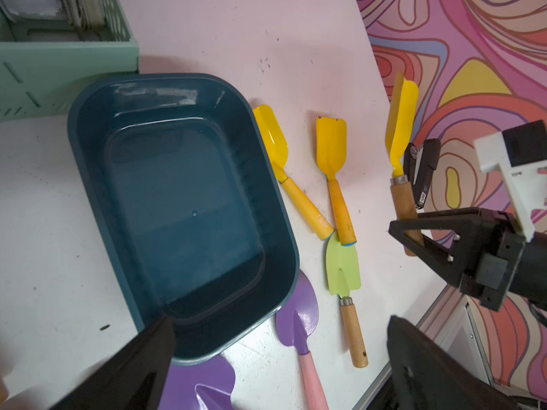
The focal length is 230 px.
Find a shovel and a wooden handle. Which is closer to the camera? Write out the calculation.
Shovel: at (274, 138), depth: about 33.0 cm
Wooden handle: at (401, 191), depth: about 26.9 cm
Compare the depths: 26.9 < 33.0
Closer to the camera: wooden handle
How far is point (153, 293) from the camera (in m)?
0.240
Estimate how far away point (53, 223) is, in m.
0.210
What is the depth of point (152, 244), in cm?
24.6
